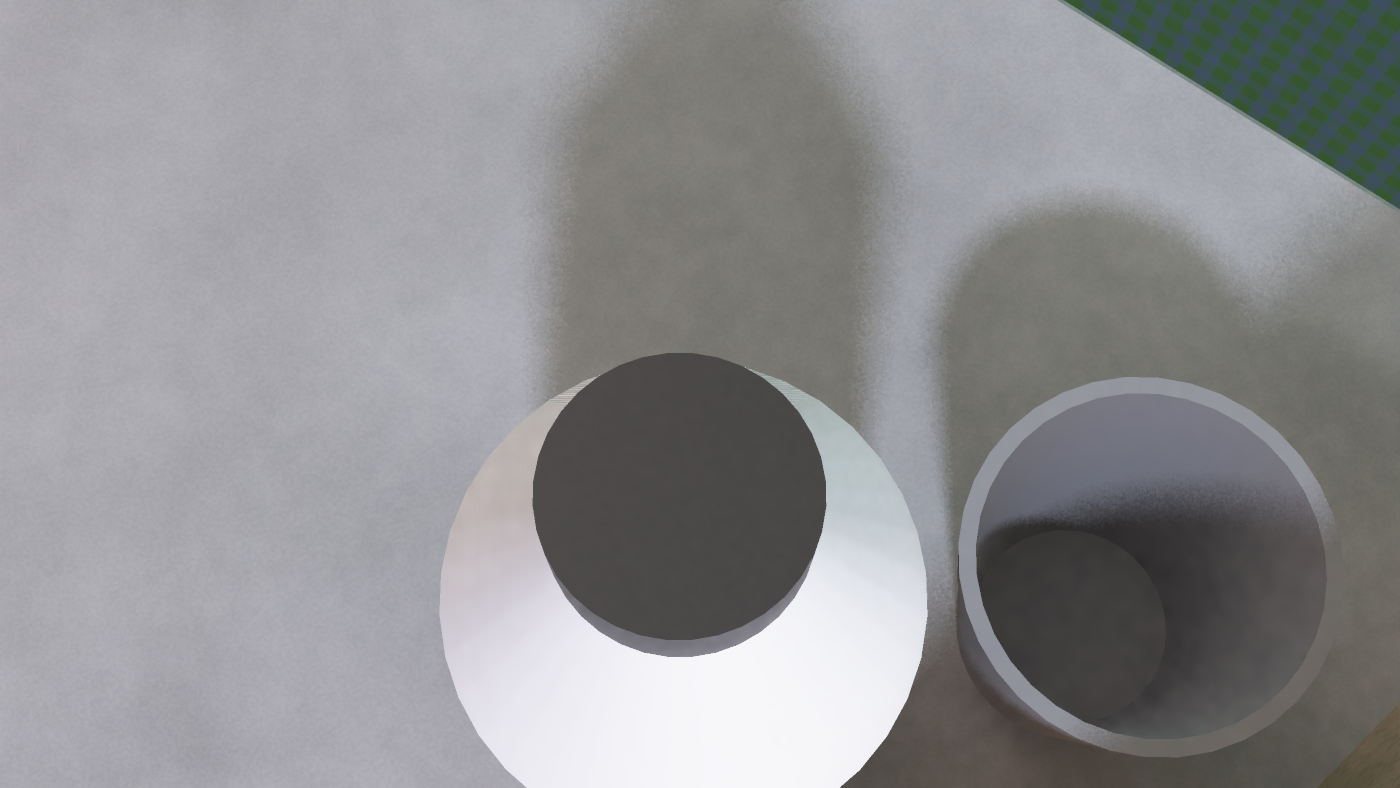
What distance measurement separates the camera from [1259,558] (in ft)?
1.135

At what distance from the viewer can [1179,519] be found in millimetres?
369

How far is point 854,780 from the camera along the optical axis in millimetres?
386

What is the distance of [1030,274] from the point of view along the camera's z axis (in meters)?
0.416

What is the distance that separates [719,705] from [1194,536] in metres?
0.177

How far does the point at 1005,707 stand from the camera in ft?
1.189

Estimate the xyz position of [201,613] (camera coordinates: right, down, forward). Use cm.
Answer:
(-10.5, 4.6, 39.5)

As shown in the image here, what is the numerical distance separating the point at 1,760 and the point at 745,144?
0.207m

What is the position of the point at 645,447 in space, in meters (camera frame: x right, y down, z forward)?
(-0.006, 0.005, 0.192)

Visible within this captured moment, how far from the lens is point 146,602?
396mm

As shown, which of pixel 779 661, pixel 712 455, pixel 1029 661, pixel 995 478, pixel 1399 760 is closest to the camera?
pixel 712 455

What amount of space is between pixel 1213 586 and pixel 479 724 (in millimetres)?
177

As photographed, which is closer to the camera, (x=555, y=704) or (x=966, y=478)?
(x=555, y=704)

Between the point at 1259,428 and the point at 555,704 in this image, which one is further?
the point at 1259,428

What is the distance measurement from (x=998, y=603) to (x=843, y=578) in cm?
17.5

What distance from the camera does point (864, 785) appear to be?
0.386m

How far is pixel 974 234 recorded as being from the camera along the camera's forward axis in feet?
1.372
